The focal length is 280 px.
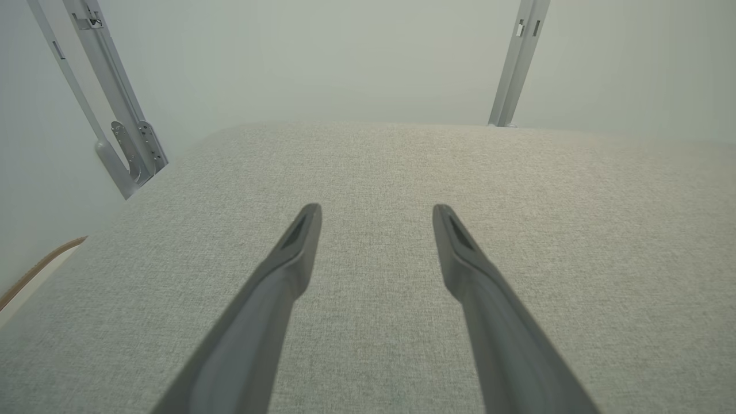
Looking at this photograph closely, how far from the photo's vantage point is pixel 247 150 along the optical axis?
362 mm

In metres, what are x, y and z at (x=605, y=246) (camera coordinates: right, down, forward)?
(0.198, 0.040, 0.230)

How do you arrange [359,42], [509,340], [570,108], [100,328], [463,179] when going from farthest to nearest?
[570,108] > [359,42] > [463,179] > [100,328] > [509,340]

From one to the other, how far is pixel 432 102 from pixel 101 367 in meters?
0.71

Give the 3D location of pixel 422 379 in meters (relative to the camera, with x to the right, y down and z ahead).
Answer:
(0.031, 0.104, 0.160)

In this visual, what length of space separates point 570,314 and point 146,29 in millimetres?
858

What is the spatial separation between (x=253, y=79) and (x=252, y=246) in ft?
1.86

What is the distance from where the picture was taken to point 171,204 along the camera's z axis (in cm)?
27.4

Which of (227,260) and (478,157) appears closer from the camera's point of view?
(227,260)

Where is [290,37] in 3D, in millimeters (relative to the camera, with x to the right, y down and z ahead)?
(-172, -350, 596)

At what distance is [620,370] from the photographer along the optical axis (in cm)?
16.1

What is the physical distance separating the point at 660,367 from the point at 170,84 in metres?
0.91

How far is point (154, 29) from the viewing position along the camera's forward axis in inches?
22.75

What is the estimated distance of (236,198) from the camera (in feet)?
0.92

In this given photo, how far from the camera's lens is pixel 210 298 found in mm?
193

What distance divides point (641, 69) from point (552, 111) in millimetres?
212

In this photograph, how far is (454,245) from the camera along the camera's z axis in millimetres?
88

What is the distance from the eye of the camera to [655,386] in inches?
6.04

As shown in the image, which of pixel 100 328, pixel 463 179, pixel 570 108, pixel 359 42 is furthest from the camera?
pixel 570 108

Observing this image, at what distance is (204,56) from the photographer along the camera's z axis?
0.62 metres

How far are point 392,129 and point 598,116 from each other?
66.6 cm

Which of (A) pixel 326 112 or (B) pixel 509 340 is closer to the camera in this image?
(B) pixel 509 340

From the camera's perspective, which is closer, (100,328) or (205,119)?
(100,328)
